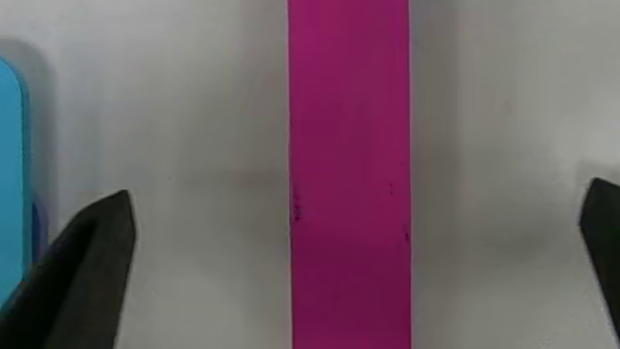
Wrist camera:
In camera coordinates, the point at 580,342 has a depth of 5.1 in.
The photo places the point at 248,147 at a depth of 5.3 in.
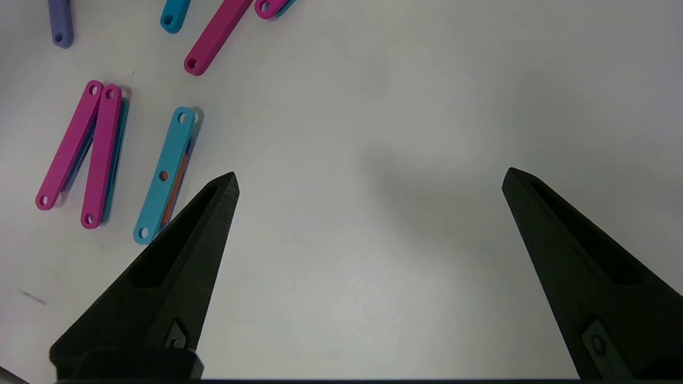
In camera coordinates, the pink bars at pixel 102,153 have a depth of 12.0 in.
The photo places the point at 506,143 at a depth of 9.1 in.
